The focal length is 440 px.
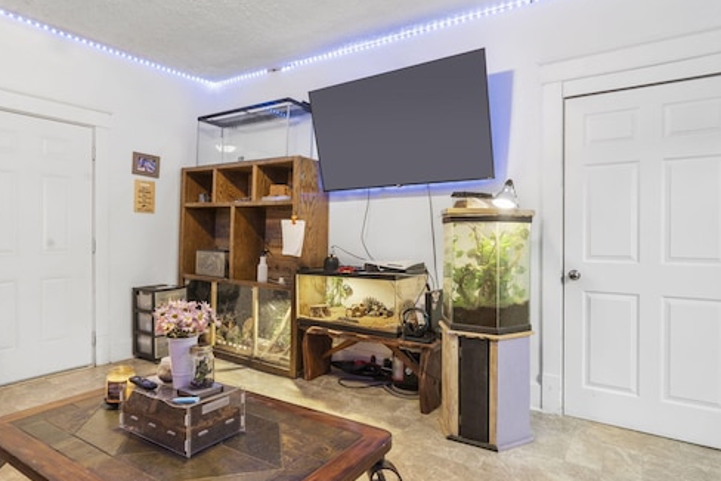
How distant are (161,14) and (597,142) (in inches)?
127

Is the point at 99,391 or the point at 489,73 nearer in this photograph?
the point at 99,391

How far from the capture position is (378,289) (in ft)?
11.0

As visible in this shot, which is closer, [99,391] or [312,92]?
[99,391]

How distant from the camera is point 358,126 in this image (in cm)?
352

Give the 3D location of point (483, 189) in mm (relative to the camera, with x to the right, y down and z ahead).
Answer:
(906, -376, 3218)

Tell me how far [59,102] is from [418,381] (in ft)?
11.9

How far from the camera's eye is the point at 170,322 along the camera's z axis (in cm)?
158

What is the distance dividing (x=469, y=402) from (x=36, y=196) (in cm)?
358

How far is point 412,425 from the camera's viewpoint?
2.75 meters

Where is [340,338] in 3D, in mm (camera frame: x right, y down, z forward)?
(-169, 823, 3656)

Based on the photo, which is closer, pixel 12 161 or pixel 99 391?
pixel 99 391

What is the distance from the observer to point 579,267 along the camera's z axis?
2903mm

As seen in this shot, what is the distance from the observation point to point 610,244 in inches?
111

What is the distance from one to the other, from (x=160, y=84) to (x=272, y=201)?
1.78 meters

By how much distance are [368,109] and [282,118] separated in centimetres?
112

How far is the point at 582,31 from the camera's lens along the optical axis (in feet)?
9.40

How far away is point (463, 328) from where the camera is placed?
2560 millimetres

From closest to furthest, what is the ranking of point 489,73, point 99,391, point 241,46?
point 99,391 < point 489,73 < point 241,46

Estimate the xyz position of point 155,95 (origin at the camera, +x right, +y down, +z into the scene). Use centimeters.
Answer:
(-201, -143, 426)

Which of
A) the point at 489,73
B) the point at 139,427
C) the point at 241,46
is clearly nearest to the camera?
the point at 139,427

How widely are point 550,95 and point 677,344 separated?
175 cm

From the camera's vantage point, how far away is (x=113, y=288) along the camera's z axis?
156 inches
